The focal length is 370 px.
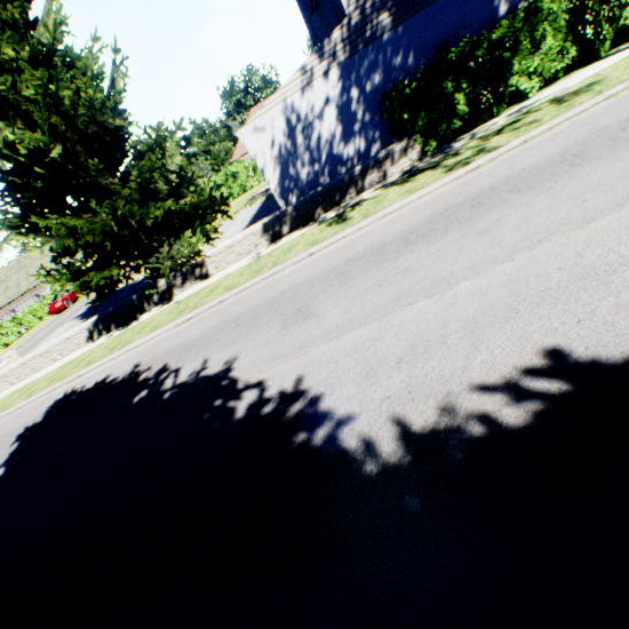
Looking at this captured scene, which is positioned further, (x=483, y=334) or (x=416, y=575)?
(x=483, y=334)

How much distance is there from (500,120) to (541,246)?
7.42 meters

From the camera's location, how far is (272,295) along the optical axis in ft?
26.8

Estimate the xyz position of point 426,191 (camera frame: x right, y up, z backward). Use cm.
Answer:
(254, 279, -843)

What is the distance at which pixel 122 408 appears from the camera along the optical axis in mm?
7176

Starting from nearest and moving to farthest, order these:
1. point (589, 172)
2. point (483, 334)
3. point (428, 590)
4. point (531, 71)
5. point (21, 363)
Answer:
1. point (428, 590)
2. point (483, 334)
3. point (589, 172)
4. point (531, 71)
5. point (21, 363)

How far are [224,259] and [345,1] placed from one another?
9.01 metres

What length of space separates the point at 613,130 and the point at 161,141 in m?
10.7

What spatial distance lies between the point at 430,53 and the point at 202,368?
12839 mm

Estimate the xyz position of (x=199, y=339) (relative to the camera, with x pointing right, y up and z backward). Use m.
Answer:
(-2.59, -0.57, -8.29)

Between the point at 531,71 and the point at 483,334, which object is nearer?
the point at 483,334

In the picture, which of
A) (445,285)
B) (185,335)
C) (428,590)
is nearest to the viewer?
(428,590)

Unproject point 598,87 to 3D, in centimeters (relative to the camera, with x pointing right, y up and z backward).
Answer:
(615, 490, -804)

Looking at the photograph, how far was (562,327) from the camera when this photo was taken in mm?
3285

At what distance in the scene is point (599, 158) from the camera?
558 cm

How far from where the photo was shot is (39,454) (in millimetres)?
7467

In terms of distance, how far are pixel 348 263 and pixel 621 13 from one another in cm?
993

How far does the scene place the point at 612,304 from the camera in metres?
3.21

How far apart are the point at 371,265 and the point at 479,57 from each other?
749cm

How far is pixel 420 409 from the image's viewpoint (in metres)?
3.34

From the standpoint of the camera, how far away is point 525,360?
3.19 meters

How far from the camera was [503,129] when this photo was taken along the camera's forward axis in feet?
29.9

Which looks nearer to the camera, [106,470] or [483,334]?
[483,334]
